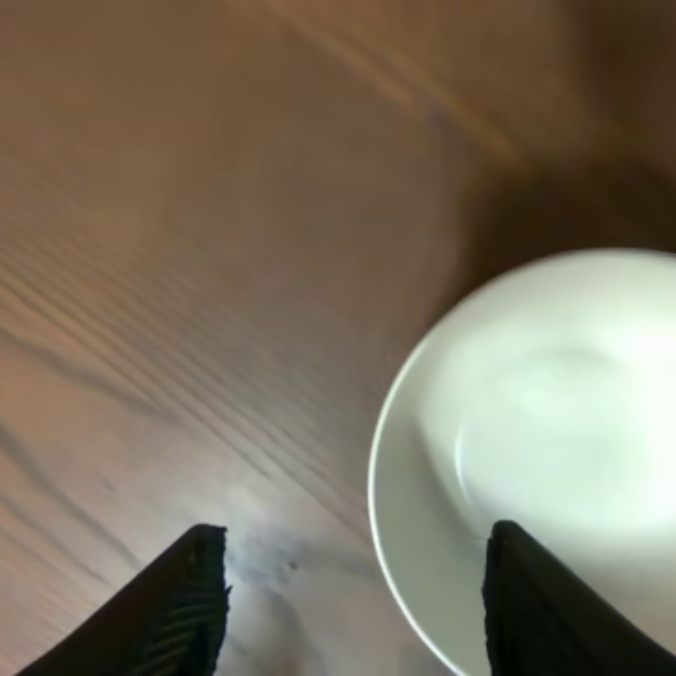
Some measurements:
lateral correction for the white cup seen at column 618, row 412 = right
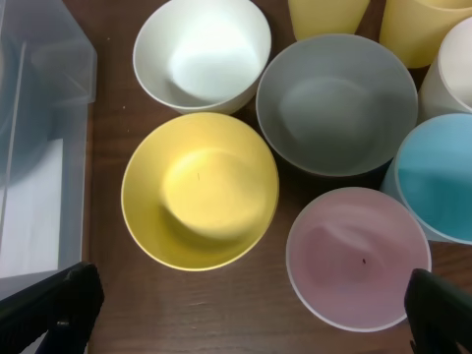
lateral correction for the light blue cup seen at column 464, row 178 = right
